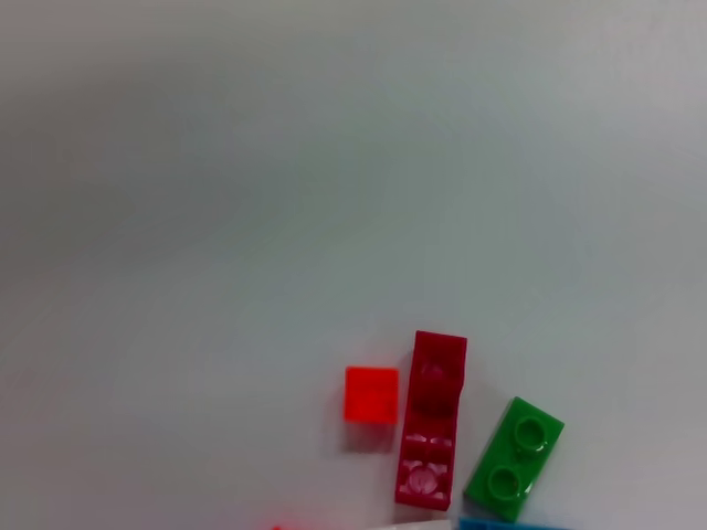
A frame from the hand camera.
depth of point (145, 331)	21.6 cm
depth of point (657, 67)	22.7 cm
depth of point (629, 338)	20.6 cm
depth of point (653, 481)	19.5 cm
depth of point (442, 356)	20.0 cm
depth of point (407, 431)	19.7 cm
